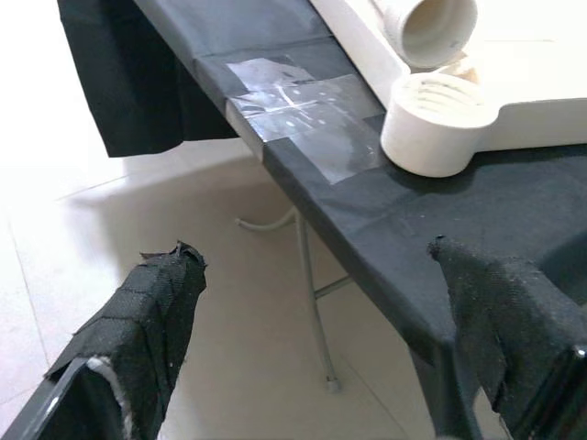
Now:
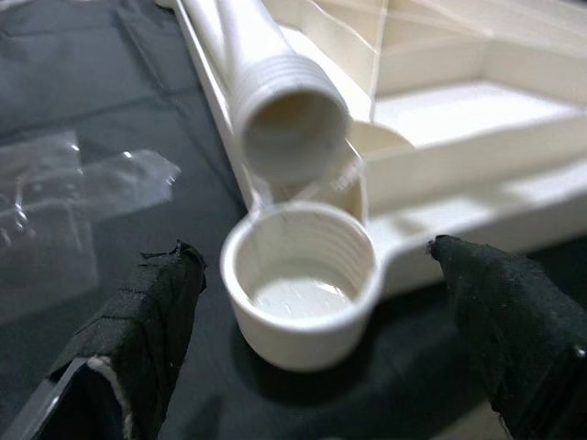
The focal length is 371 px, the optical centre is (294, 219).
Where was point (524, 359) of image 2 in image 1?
on the gripper
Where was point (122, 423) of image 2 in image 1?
on the gripper
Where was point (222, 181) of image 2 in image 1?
hidden
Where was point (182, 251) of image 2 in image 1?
on the gripper
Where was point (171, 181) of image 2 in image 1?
hidden
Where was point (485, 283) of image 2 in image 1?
on the gripper
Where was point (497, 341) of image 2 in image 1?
on the gripper
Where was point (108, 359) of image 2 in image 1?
on the gripper
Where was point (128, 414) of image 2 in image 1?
on the gripper
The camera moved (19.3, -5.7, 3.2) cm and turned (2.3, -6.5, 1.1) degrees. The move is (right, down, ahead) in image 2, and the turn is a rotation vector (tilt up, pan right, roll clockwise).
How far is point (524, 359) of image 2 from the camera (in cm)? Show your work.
Match in image 1: it moves with the camera, so can't triangulate
Depth ≈ 6.7 cm
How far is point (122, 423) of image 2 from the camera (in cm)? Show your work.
Match in image 1: it moves with the camera, so can't triangulate
Depth ≈ 6.3 cm
